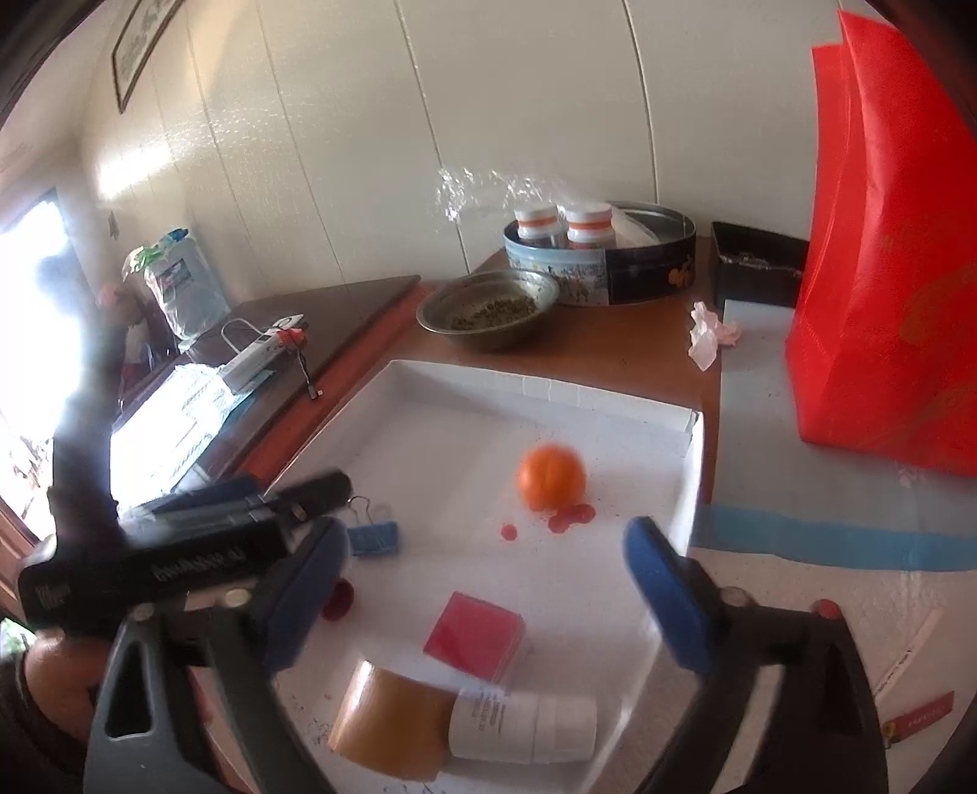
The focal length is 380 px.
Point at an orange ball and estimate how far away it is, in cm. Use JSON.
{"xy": [551, 478], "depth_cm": 21.1}
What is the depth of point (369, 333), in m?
0.665
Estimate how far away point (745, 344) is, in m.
0.297
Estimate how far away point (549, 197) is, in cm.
49.7
